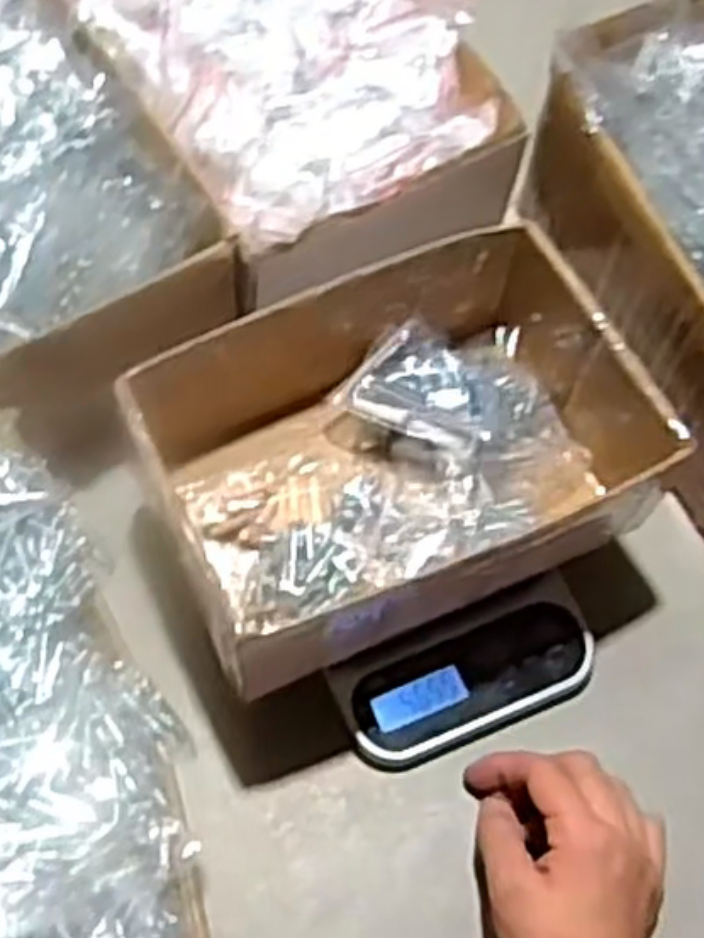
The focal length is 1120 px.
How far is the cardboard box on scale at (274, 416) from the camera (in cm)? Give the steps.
Opposite edges: (171, 551), (627, 350)
Physical size ≈ 27.3 cm
Apparent size = sqrt((627 - 171)^2 + (551 - 350)^2) = 498 px
Distance from the camera = focal length * physical size / apparent size = 1120 * 27.3 / 498 = 61.4 cm
